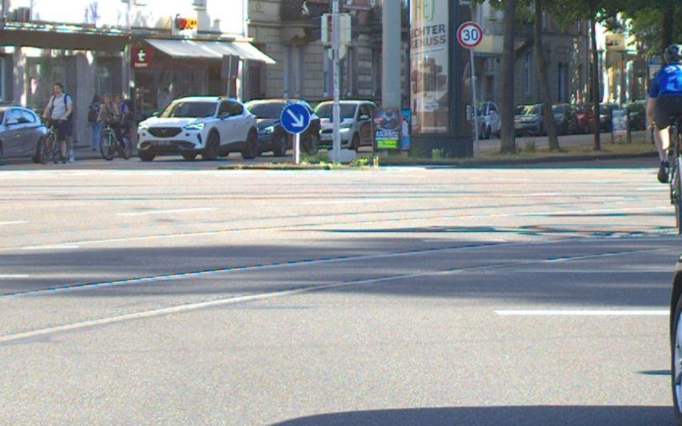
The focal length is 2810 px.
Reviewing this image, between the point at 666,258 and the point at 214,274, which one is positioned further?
the point at 666,258

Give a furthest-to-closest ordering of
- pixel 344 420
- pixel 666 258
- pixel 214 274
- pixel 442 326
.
1. pixel 666 258
2. pixel 214 274
3. pixel 442 326
4. pixel 344 420

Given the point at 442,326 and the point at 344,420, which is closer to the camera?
the point at 344,420

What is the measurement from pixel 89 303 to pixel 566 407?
5.55 meters

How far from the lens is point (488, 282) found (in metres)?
19.0

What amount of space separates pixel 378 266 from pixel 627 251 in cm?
276

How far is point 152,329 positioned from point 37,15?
63852 mm

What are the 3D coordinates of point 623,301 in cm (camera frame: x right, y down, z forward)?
(181, 56, 1803)

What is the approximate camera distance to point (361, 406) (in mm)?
12360

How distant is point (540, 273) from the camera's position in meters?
20.2

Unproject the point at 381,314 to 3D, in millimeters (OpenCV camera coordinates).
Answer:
(243, 606, 16913)

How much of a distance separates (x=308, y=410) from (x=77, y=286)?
23.0 ft

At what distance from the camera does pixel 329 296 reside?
1804cm

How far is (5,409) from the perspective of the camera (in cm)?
1195

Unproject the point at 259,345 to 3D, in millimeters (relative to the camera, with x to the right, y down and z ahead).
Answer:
(-432, 696, 14962)

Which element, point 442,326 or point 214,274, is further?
point 214,274

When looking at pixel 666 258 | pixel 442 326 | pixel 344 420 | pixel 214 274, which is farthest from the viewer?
pixel 666 258

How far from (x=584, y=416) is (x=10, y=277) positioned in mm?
7975

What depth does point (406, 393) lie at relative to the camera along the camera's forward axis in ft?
42.4

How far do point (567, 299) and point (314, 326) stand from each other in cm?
257

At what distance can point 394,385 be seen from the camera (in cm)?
1327

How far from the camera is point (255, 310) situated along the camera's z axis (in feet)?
55.6

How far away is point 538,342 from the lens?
15.3 m
